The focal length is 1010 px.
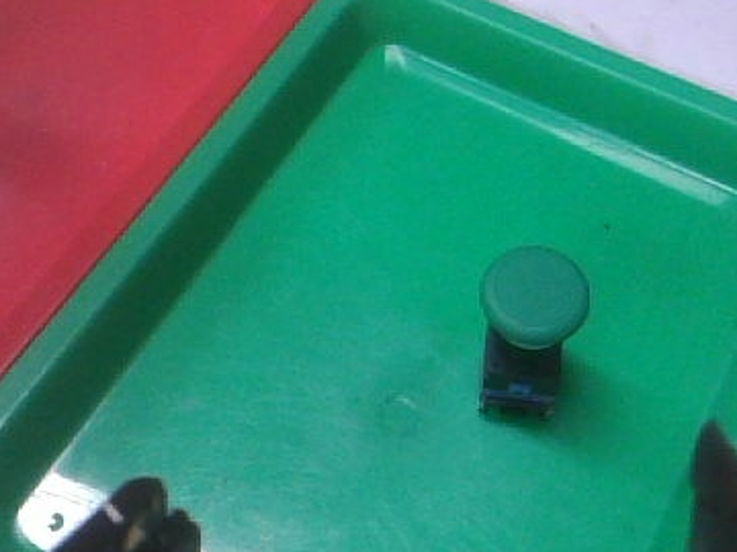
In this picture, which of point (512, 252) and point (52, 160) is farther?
point (52, 160)

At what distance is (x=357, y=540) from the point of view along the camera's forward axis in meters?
0.373

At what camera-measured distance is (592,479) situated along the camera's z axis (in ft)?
1.255

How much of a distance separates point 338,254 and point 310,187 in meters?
0.038

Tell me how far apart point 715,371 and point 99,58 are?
1.042 ft

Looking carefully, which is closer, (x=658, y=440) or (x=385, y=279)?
(x=658, y=440)

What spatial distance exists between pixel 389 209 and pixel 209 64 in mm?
120

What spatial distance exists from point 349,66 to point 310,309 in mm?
131

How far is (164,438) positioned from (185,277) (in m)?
0.070

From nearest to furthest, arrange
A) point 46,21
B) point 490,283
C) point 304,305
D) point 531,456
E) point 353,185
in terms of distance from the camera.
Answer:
point 490,283
point 531,456
point 304,305
point 353,185
point 46,21

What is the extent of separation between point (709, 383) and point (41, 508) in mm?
262

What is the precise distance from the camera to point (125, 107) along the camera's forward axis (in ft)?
1.561

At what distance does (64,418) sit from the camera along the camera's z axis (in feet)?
1.283

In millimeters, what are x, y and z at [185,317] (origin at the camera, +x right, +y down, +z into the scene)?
(-75, 17, 421)

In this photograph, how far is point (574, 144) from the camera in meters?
0.465

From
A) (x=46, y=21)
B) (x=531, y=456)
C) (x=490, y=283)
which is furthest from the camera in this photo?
(x=46, y=21)

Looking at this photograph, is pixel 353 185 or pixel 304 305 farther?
pixel 353 185

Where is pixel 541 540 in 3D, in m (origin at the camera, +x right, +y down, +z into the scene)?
(0.064, 0.098, 0.371)

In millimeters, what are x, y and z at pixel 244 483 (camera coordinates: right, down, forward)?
(-47, 79, 386)

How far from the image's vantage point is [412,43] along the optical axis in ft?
1.609

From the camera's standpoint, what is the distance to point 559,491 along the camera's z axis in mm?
380

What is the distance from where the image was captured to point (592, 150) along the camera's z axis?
46.3 cm

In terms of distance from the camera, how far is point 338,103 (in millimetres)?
478
